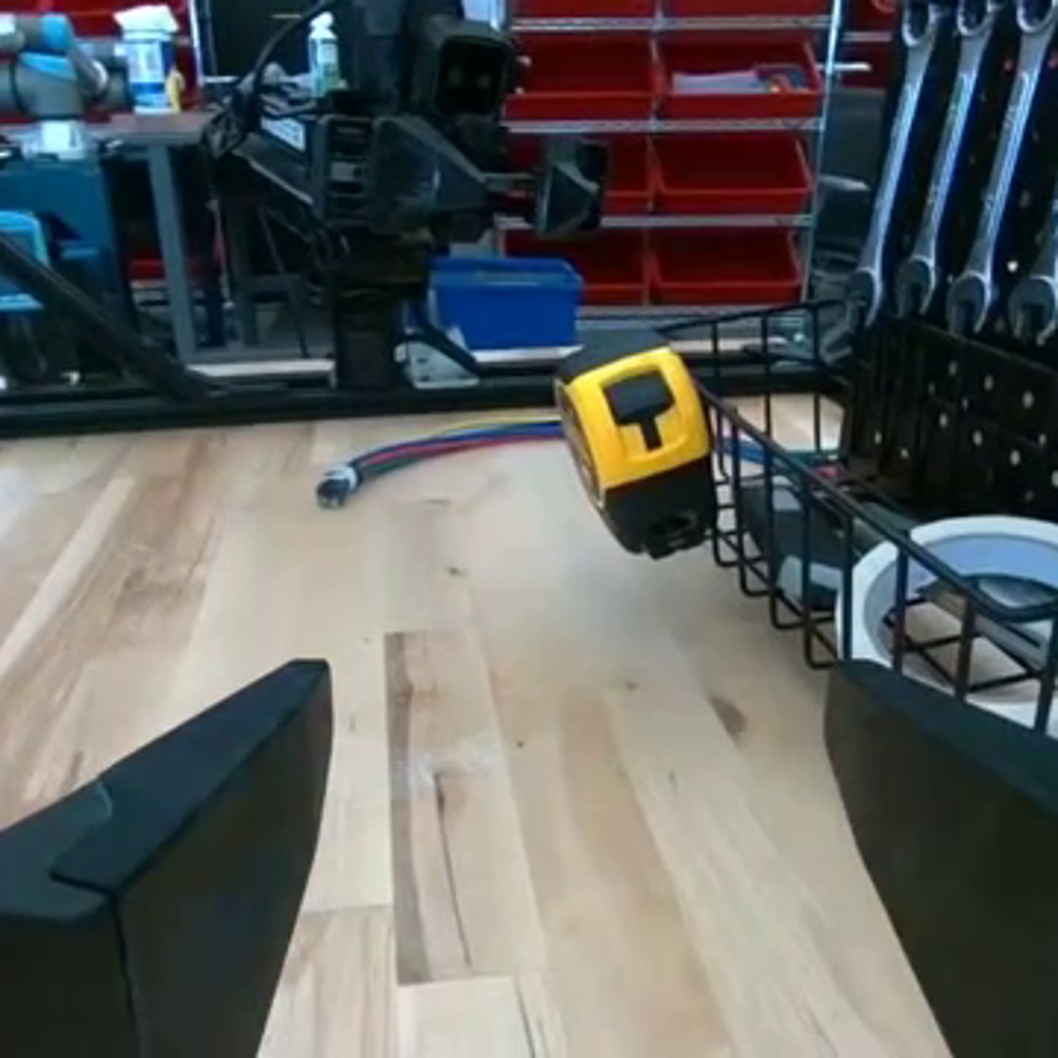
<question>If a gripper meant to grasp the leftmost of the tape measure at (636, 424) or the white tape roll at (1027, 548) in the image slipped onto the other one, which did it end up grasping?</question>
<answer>the white tape roll</answer>
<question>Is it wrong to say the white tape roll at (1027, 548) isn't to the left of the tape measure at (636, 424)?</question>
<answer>no</answer>
